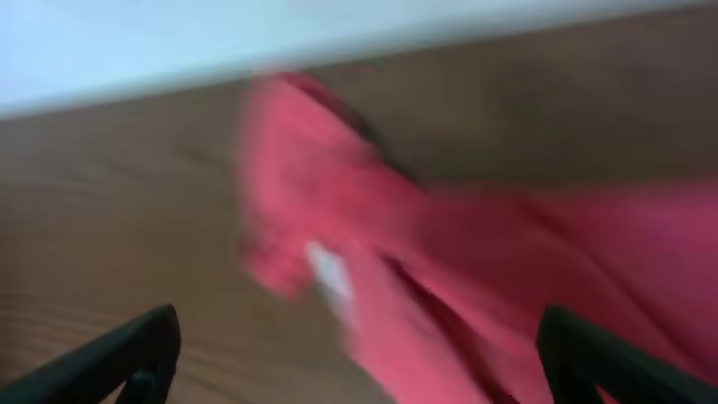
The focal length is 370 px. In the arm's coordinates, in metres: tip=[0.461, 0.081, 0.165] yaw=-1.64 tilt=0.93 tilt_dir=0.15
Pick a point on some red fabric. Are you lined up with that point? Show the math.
Red fabric: at (467, 256)
Where the gripper would land, going straight down: (425, 365)
Gap right in the picture: about 0.036 m
Gap up in the picture: about 0.073 m
Picture right, in the arm's axes = (cos(yaw), sin(yaw)) = (cos(-1.64), sin(-1.64)) = (-0.069, -0.998)
Picture up, in the arm's axes = (-sin(yaw), cos(yaw)) = (0.998, -0.069)
Move = gap right * picture right + gap up * picture up = 0.036 * (-0.069, -0.998) + 0.073 * (0.998, -0.069) = (0.070, -0.041) m
New position = tip + move = (0.461, 0.081) + (0.070, -0.041) = (0.531, 0.040) m
Distance to move = sqrt(0.070^2 + (-0.041)^2) = 0.081 m
Lined up (within 0.02 m)? 0.081 >= 0.02, so no
